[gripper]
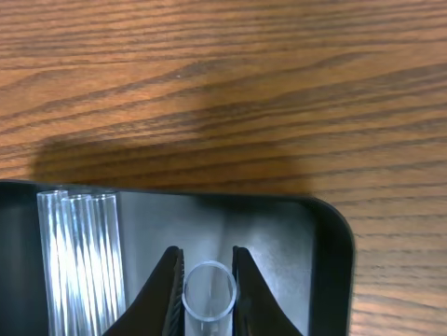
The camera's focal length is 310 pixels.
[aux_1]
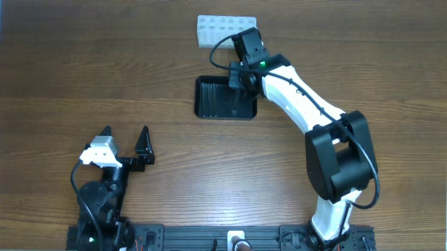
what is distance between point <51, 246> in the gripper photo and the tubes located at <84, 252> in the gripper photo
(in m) 0.022 meters
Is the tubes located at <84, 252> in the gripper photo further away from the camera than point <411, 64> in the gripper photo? yep
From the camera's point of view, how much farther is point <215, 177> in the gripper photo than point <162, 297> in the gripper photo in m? 0.105 meters
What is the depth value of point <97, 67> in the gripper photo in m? 0.182 meters
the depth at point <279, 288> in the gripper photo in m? 0.168 meters
